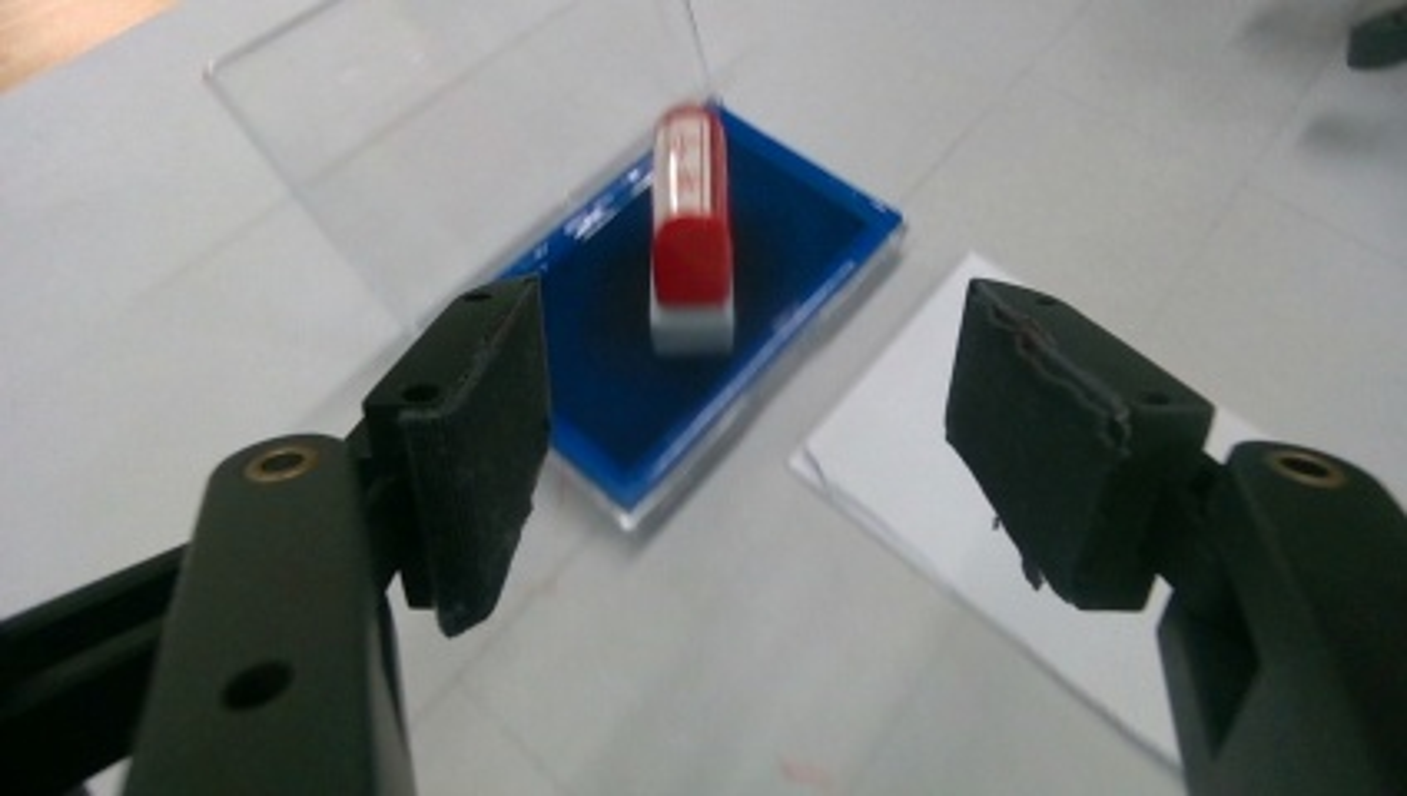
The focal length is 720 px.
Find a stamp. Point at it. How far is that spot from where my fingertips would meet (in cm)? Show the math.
Where the fingertips would meet: at (735, 367), depth ≈ 10.8 cm
Stamp: at (691, 250), depth ≈ 18.3 cm
Ahead = object depth − fingertip depth = 18.3 − 10.8 = 7.5 cm
Right of the fingertips ≈ -0.8 cm
Down from the fingertips ≈ -3.3 cm
Total distance = √(ahead² + right² + down²) = √(7.5² + (-0.8)² + (-3.3)²) = 8.2 cm
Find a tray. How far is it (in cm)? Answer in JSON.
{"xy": [781, 250], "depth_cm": 23.1}
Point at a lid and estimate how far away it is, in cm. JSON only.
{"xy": [462, 150], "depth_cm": 24.1}
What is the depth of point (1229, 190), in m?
0.266
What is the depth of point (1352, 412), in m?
0.223
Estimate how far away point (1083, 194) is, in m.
0.263
